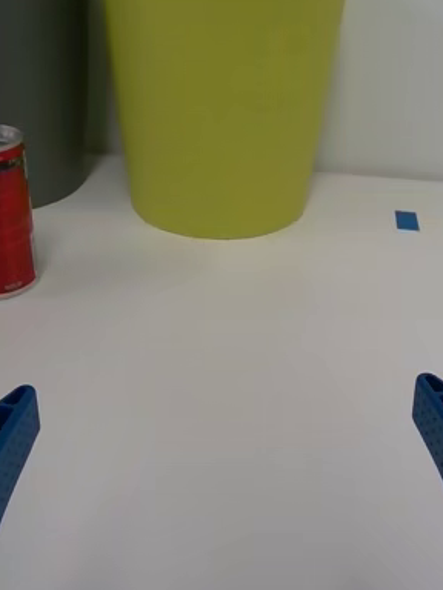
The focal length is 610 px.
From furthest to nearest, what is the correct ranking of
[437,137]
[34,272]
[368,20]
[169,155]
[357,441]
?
1. [437,137]
2. [368,20]
3. [169,155]
4. [34,272]
5. [357,441]

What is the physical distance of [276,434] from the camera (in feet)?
1.030

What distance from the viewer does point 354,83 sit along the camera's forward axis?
57.3cm

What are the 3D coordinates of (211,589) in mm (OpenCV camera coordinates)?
(-4, 112, 246)

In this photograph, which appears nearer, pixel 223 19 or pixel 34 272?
pixel 223 19

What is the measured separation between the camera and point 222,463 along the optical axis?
298mm

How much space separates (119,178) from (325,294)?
0.871 feet

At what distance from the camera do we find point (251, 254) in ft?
1.542

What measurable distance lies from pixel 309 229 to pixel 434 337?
157 mm

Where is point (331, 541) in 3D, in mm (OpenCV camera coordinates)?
(46, 103, 265)

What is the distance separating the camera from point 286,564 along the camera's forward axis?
25.5 centimetres

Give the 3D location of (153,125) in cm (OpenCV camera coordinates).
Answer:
(-5.2, -12.9, 44.5)

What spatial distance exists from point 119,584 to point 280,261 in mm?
267

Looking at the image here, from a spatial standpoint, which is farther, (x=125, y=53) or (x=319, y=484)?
(x=125, y=53)

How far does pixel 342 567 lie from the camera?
10.06 inches

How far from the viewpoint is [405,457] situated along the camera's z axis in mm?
304

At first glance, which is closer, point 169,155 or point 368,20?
point 169,155

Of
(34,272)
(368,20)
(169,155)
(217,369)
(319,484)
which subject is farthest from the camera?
(368,20)

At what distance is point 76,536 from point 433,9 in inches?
20.25

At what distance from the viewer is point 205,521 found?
271 millimetres

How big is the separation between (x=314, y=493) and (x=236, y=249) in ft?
0.753

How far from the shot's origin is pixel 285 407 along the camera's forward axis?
12.99 inches

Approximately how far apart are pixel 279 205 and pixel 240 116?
9.2 cm
